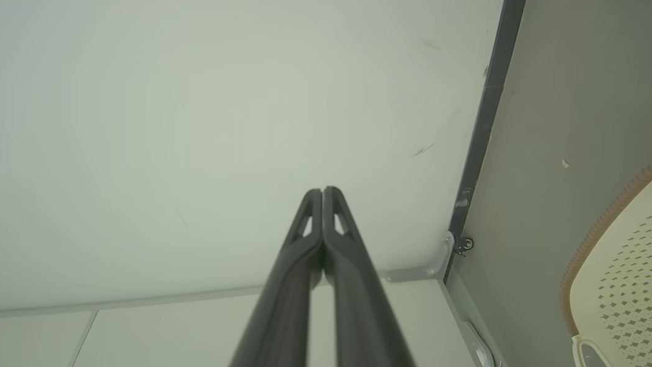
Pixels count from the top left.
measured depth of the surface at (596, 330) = 401 mm
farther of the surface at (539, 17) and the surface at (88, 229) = The surface at (88, 229)
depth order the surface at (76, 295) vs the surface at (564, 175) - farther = The surface at (76, 295)
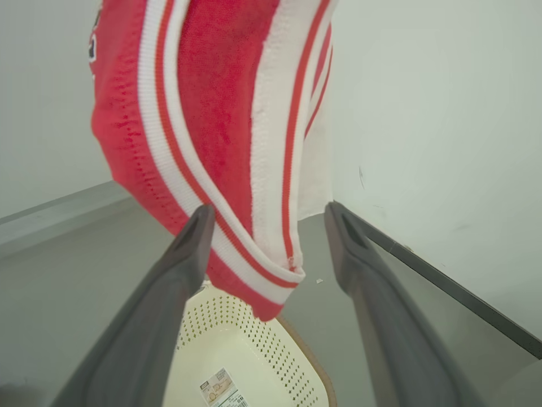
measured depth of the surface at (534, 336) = 616 mm
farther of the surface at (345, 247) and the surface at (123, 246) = The surface at (123, 246)
